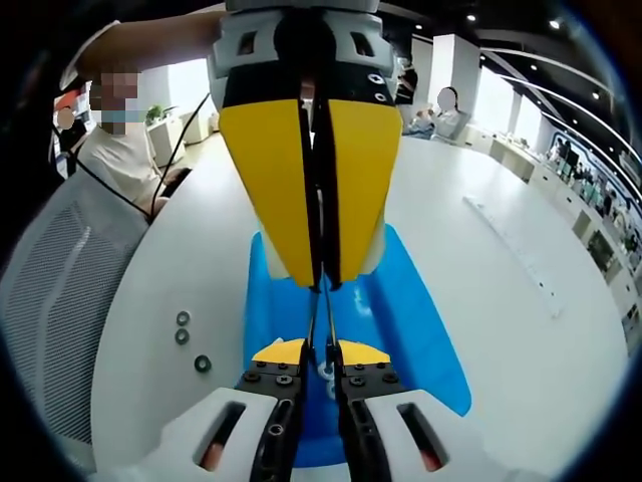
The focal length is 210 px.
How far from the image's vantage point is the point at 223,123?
0.04 meters

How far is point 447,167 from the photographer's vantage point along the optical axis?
481mm

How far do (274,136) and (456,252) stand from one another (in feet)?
0.88

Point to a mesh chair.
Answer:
(60,300)

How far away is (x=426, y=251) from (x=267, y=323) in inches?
7.71

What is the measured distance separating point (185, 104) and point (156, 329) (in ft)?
15.31

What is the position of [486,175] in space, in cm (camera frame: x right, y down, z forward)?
(51.1, -22.1, 49.8)

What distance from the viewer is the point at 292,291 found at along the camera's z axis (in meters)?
0.19

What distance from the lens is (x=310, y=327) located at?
0.359 feet

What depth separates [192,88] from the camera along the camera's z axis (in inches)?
104.17

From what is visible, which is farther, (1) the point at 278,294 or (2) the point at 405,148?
(2) the point at 405,148

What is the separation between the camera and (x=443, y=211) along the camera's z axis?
307 mm

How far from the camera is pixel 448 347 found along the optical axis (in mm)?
100

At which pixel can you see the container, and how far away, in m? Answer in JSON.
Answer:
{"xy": [421, 340], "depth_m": 0.125}

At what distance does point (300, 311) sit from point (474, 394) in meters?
0.17

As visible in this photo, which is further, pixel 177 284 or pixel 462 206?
pixel 462 206

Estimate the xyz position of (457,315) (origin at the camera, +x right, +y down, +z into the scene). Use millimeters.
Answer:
(132, 70, 171)

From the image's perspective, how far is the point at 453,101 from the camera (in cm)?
142.3

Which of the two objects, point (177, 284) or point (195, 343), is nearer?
point (195, 343)
